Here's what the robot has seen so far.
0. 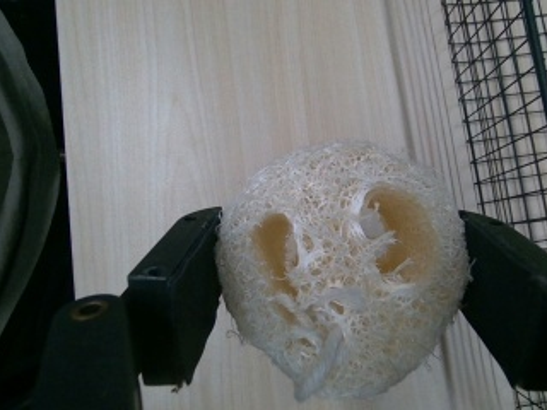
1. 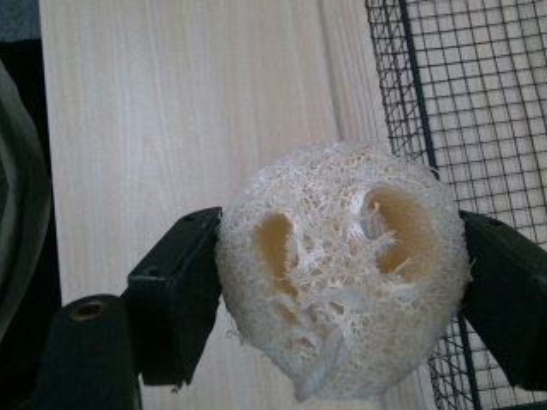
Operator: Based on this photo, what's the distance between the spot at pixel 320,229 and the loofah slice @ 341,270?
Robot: 1.0 cm
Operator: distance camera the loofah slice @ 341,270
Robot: 7.7 cm
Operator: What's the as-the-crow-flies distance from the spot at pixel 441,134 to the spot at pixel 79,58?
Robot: 27.6 cm
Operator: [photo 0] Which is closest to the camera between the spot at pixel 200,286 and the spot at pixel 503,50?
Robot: The spot at pixel 200,286
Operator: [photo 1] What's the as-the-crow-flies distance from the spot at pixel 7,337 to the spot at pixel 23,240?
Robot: 8.5 cm
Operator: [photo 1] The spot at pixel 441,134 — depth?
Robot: 26.5 cm
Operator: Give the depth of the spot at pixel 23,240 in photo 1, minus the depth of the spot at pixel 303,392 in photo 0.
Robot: 26.9 cm
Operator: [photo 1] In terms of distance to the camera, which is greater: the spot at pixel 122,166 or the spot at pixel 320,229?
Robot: The spot at pixel 122,166
